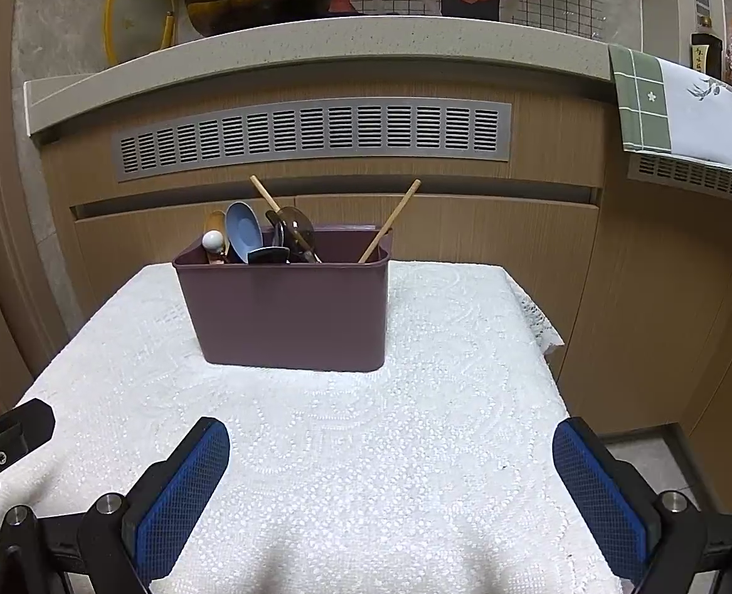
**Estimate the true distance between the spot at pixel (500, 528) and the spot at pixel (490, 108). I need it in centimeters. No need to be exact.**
46 centimeters.

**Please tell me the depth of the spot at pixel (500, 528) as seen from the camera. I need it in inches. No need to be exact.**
8 inches.

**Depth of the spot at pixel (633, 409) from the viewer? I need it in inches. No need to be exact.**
27 inches.

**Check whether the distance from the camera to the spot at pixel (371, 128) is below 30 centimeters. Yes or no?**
No.

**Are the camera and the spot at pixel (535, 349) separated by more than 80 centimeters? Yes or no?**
No.

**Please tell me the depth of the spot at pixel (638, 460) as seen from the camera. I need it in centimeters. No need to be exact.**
74 centimeters.

